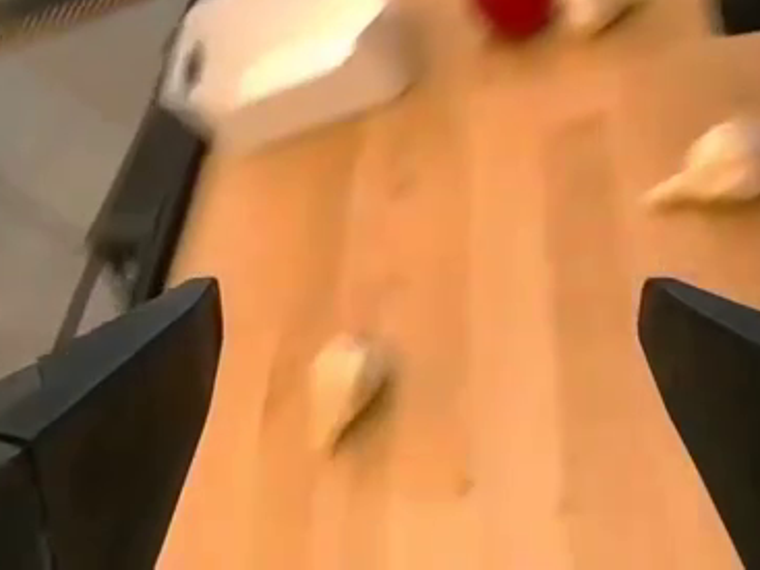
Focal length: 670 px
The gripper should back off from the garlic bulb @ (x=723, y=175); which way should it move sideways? Left
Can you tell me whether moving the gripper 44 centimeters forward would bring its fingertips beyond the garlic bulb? Yes
